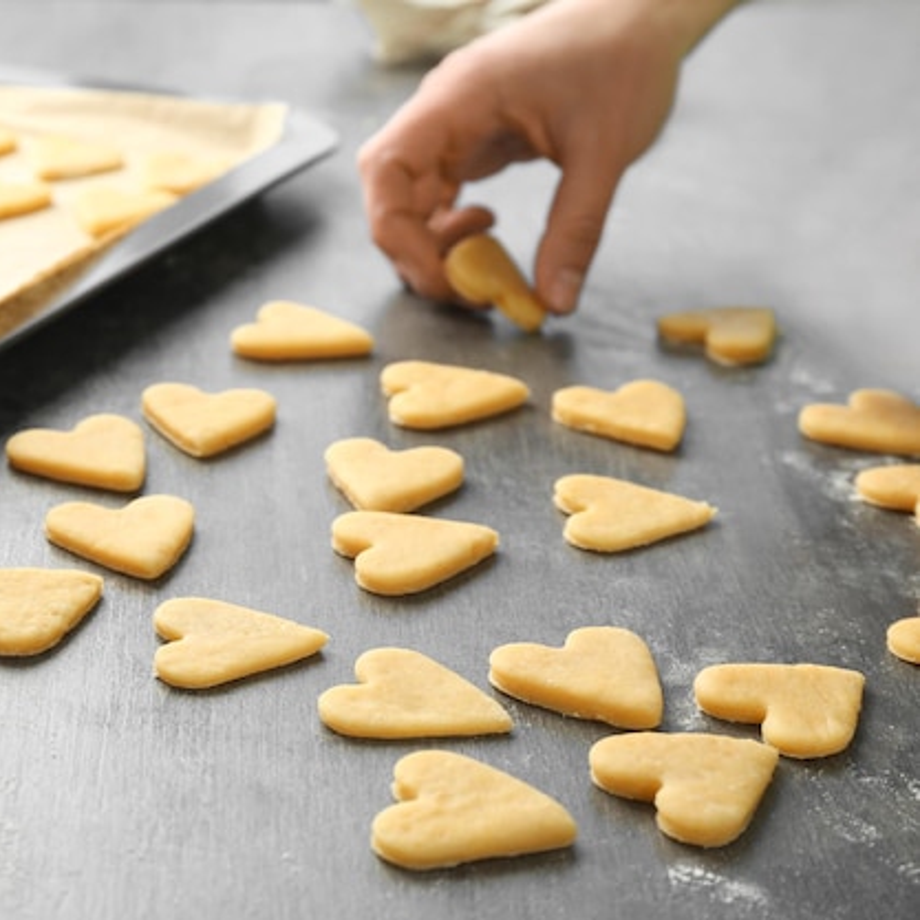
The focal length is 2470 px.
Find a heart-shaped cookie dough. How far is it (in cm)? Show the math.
Location: (464, 815)
Endpoints: (380, 812), (572, 819)
Size in pixels = √((572 - 380)² + (819 - 812)²) = 192 px
Actual size ≈ 5.2 cm
Distance = focal length · actual size / size in pixels = 2470 · 5.2 / 192 = 66.9 cm
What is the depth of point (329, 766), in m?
0.69
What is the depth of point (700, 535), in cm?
80.2
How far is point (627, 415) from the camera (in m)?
0.86
